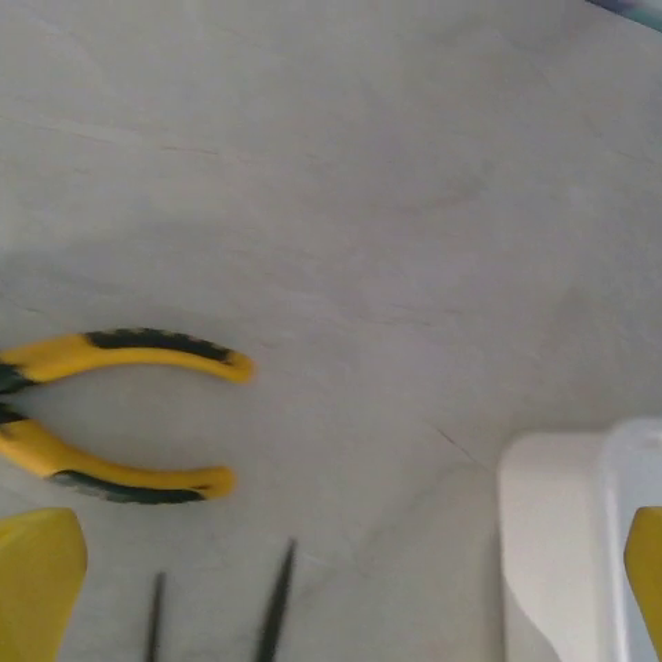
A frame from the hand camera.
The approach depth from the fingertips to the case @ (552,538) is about 0.09 m.
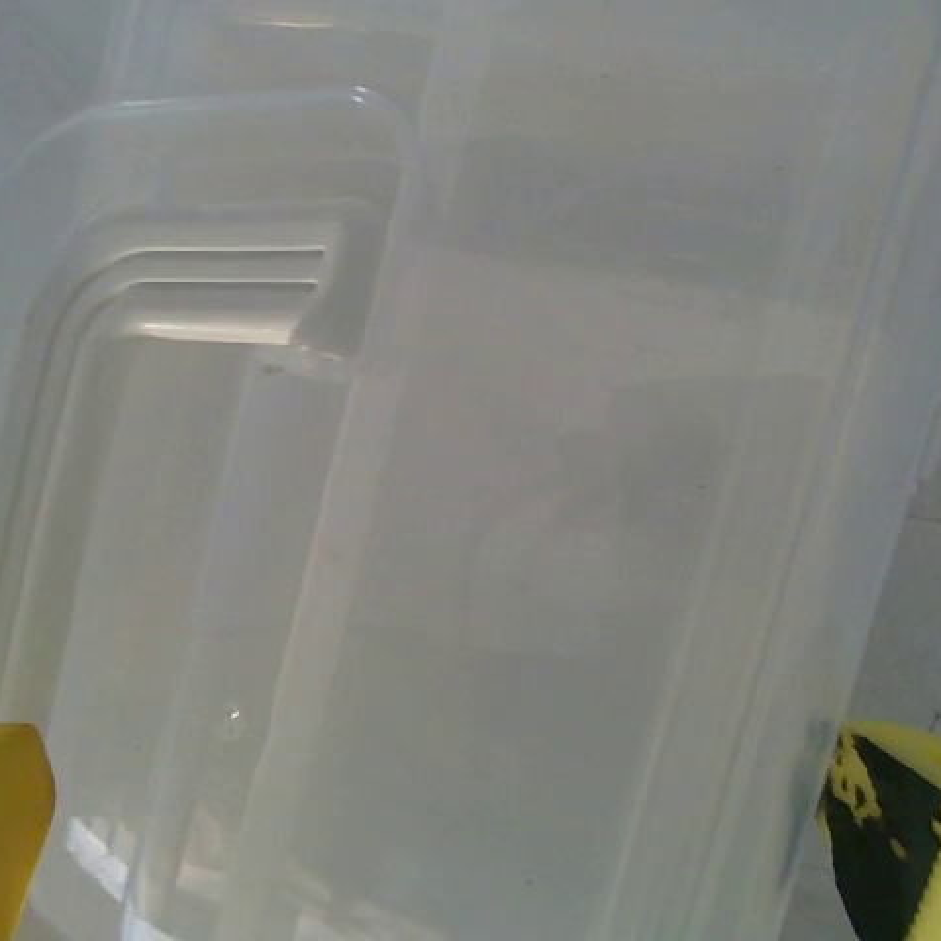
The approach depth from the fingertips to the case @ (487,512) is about 0.12 m.
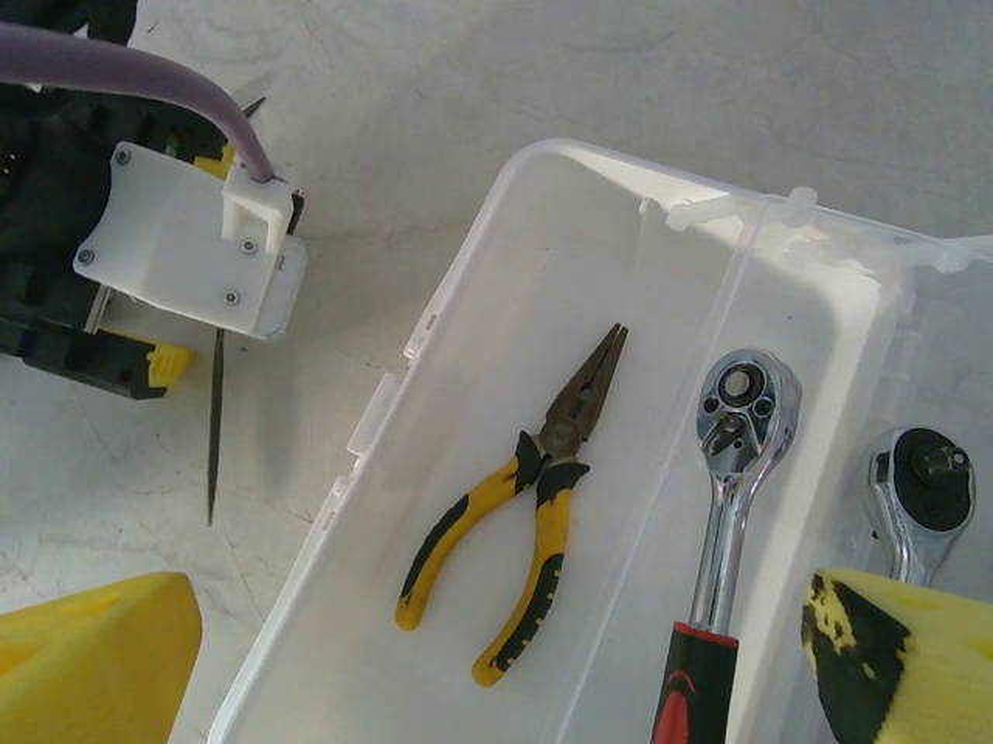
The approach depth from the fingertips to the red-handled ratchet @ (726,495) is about 0.08 m.
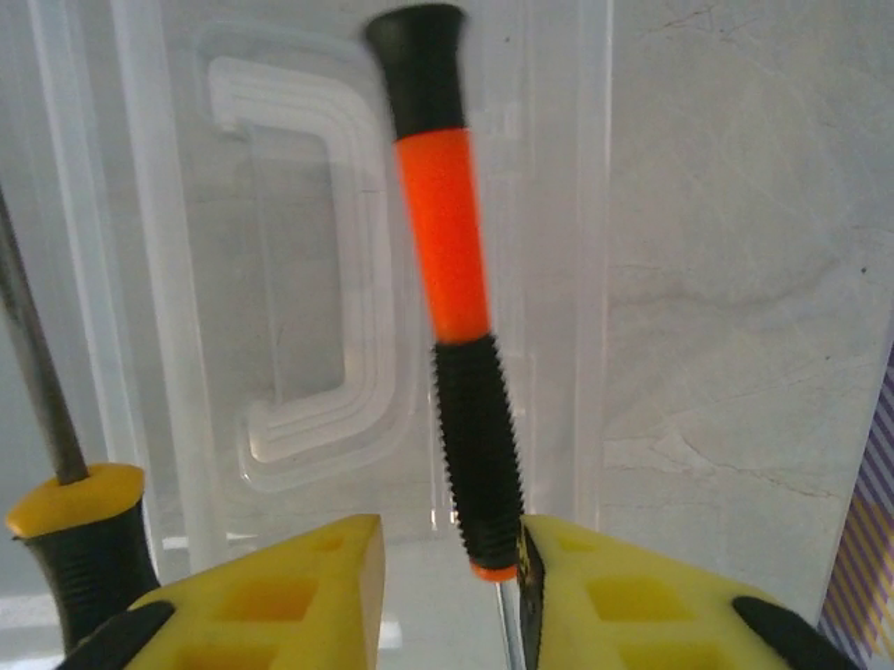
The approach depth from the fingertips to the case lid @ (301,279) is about 0.12 m.
